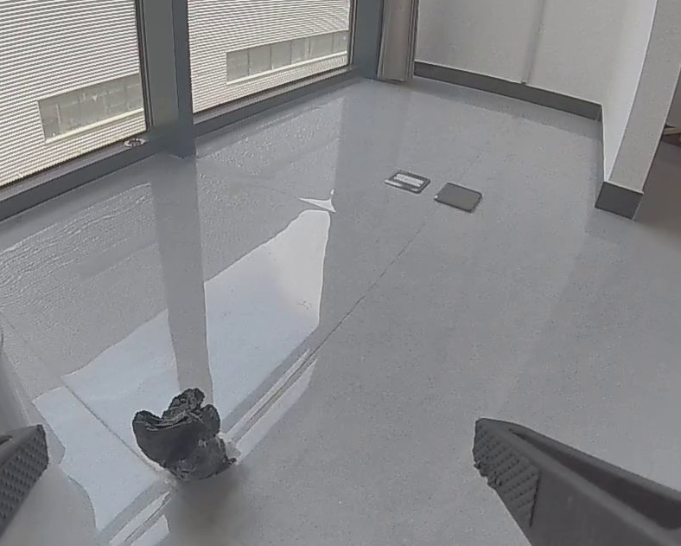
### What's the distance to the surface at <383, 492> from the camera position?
Its depth is about 0.623m.

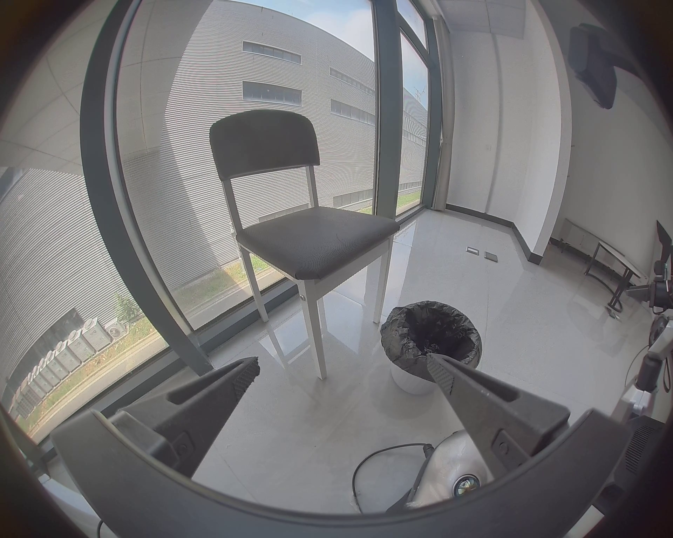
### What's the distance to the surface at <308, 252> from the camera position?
Its depth is about 0.351m.

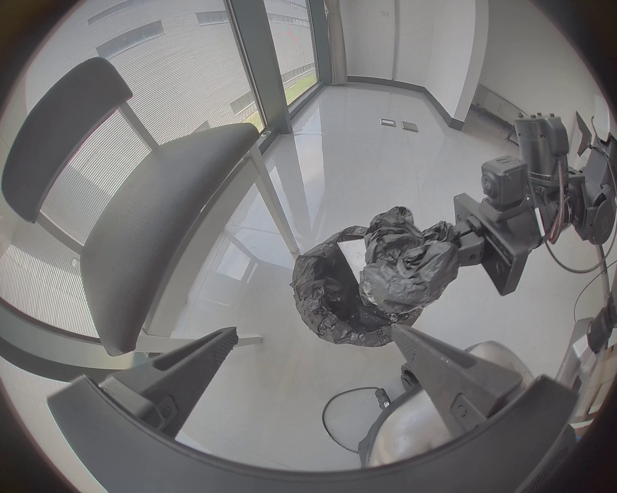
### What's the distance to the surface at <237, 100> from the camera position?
Its depth is about 0.696m.

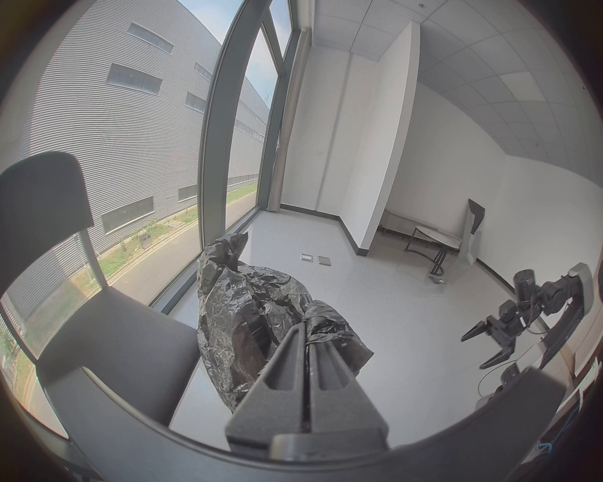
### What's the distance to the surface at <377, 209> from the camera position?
Its depth is about 1.587m.

